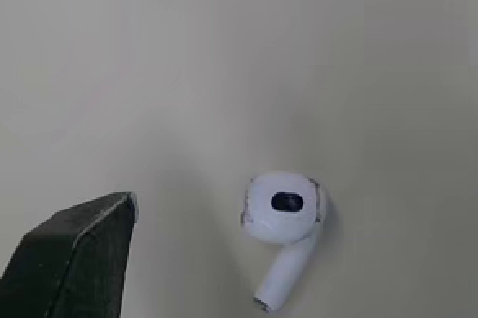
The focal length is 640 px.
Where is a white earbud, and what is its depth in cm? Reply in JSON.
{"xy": [286, 204], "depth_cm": 12.9}
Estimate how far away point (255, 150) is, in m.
0.13
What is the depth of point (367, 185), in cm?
13.0
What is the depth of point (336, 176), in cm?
13.0
